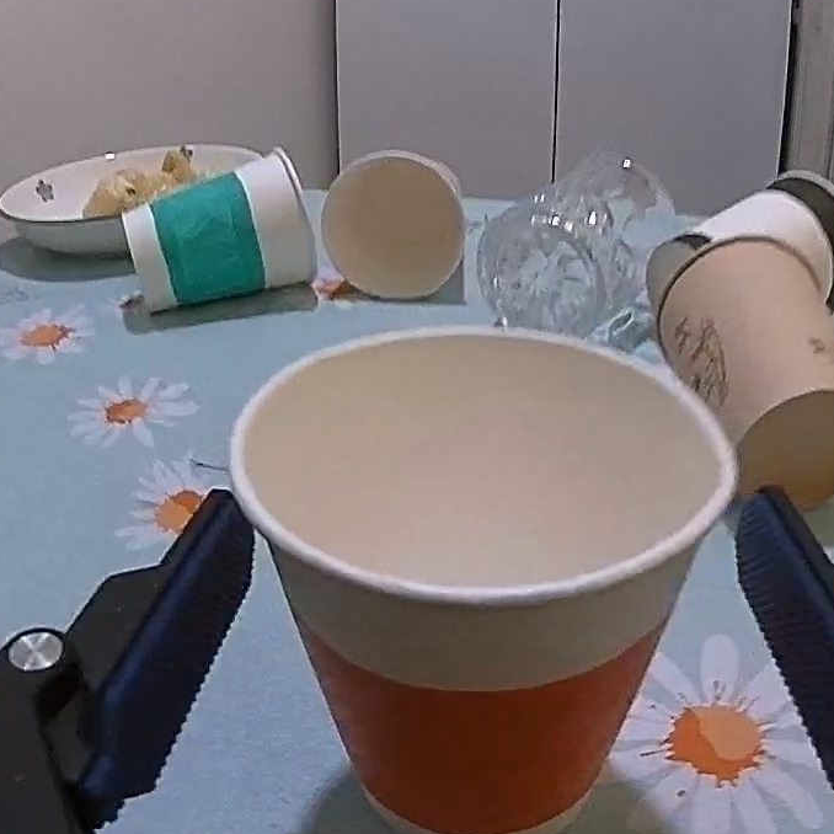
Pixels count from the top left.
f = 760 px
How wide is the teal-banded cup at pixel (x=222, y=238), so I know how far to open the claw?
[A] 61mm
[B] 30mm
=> [A]
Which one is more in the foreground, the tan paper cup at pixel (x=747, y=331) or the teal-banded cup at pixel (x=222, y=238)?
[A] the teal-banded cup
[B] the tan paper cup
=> [B]
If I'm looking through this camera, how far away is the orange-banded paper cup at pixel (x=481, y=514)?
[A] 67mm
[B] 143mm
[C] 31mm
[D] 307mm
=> [B]
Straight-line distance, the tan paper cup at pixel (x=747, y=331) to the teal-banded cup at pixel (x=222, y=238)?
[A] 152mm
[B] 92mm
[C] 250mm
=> [C]
